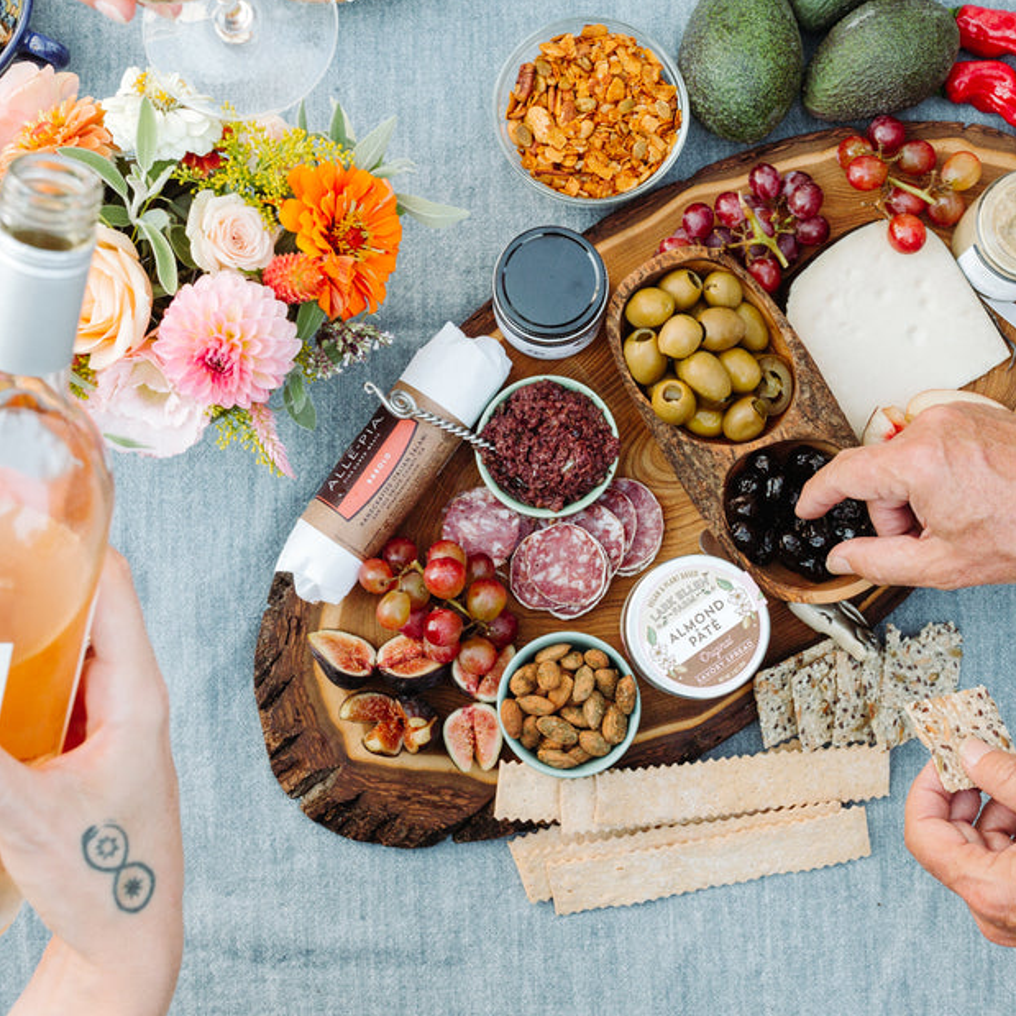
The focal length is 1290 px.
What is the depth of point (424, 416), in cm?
70.6
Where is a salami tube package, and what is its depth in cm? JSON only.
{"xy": [389, 465], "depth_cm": 71.2}
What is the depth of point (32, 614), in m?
0.474
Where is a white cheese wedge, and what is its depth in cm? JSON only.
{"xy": [890, 320], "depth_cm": 74.5}
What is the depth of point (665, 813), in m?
0.731
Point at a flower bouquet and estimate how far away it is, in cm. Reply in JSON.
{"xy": [169, 251], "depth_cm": 58.5}
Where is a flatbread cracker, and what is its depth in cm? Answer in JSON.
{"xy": [703, 857], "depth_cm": 73.0}
